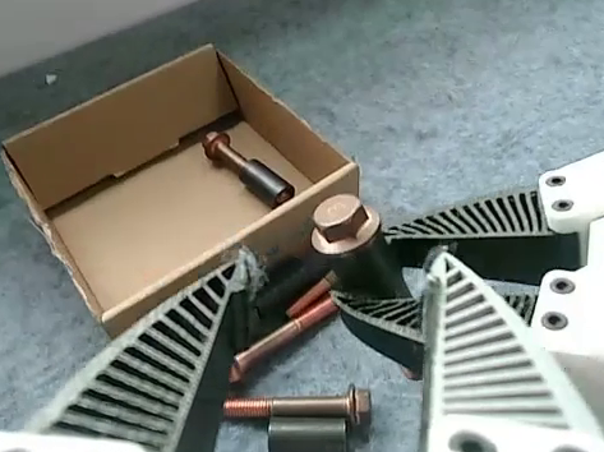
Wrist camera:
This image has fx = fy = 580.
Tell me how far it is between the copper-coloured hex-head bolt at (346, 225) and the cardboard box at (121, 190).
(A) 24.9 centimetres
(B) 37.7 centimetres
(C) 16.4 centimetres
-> A
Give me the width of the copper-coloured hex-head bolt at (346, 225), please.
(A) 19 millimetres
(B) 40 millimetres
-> A
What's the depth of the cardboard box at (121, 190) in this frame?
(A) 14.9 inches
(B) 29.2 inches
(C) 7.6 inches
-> A
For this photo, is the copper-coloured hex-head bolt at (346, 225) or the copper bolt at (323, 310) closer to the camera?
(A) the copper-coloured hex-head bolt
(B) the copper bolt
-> A
